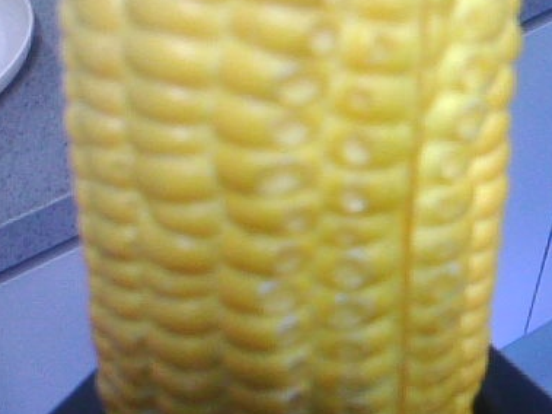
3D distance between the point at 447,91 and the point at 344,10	1.4 centimeters
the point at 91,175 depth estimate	7.7 centimeters
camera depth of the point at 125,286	7.9 centimeters
